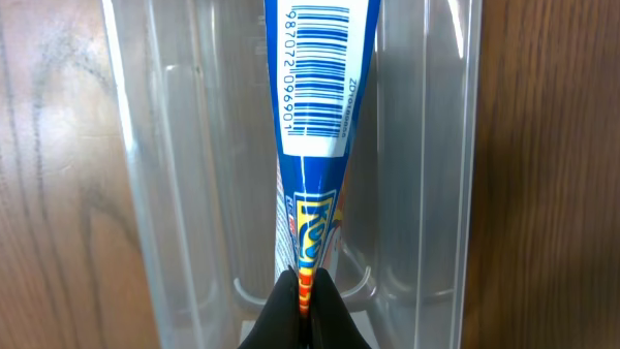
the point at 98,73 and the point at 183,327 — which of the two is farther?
the point at 183,327

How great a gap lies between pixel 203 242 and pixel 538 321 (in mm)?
280

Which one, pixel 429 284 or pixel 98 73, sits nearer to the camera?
pixel 98 73

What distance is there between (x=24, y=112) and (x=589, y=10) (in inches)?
14.79

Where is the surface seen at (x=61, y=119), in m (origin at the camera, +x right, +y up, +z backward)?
(-0.160, 0.036, -0.210)

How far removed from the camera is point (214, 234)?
9.34 inches

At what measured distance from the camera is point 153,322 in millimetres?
248

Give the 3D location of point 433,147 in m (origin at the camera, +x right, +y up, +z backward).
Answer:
(0.087, 0.019, -0.237)

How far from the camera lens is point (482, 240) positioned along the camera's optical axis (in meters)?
0.258

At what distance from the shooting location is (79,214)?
0.739 feet

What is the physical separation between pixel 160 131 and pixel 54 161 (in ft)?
0.240

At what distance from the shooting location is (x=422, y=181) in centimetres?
24.2

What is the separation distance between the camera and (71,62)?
20.3cm

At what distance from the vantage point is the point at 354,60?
7.2 cm

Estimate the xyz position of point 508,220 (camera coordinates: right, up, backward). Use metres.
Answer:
(0.151, -0.035, -0.256)

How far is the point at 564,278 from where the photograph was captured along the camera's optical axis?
27.3 centimetres

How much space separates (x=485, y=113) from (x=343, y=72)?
0.657 feet

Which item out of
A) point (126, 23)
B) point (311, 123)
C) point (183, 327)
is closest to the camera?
point (311, 123)

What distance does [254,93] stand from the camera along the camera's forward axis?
0.714 ft

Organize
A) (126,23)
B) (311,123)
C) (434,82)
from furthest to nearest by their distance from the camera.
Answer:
(434,82) > (126,23) > (311,123)

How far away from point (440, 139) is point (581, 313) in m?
0.200

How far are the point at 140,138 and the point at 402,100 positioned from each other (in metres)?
0.177
